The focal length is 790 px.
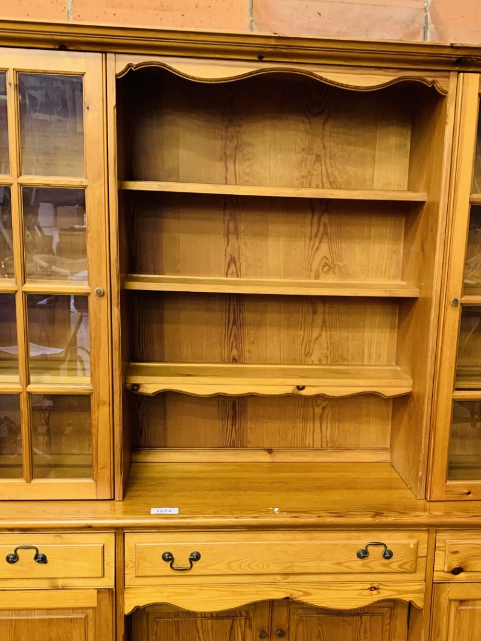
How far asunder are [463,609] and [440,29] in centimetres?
173

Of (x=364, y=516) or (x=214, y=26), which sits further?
(x=214, y=26)

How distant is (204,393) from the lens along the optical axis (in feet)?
7.20

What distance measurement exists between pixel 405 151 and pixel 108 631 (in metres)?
1.65

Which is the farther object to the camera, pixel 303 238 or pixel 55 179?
pixel 303 238

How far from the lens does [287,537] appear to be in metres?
2.05

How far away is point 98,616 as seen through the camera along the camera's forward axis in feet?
6.71

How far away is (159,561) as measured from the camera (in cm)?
204

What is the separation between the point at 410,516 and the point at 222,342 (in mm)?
798

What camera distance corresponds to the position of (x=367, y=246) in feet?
8.06

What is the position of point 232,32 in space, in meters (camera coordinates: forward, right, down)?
(1.96, -0.01, -0.67)

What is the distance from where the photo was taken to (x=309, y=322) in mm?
2475

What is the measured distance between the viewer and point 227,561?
80.5 inches

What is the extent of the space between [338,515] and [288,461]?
0.43 metres

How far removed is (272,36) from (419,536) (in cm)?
133

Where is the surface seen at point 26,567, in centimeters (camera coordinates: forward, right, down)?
(202, -56, 64)

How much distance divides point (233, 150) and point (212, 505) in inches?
41.5

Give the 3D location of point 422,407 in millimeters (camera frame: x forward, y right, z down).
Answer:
(2159, 508, 242)

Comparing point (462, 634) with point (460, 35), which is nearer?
point (462, 634)

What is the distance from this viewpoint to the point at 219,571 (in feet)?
6.72

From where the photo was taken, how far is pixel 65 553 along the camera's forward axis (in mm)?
2024
